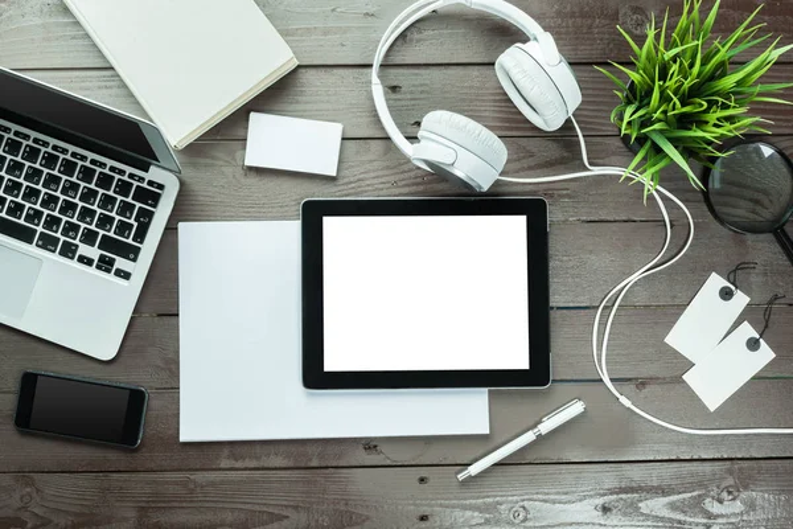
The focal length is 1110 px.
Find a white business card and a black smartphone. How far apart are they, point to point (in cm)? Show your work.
White business card: pixel (292, 144), depth ≈ 108.3 cm
Black smartphone: pixel (81, 409), depth ≈ 107.4 cm
Offset across the image ≈ 32.8 cm
Depth offset = 108.3 - 107.4 = 0.9 cm
Total distance = √(offset across the image² + depth offset²) = √(32.8² + 0.9²) = 32.8 cm
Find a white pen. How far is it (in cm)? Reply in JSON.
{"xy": [525, 438], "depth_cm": 108.1}
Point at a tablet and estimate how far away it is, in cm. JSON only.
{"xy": [426, 294], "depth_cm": 107.2}
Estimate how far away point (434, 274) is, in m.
1.07
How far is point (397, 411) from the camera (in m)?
1.08
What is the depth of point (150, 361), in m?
1.08
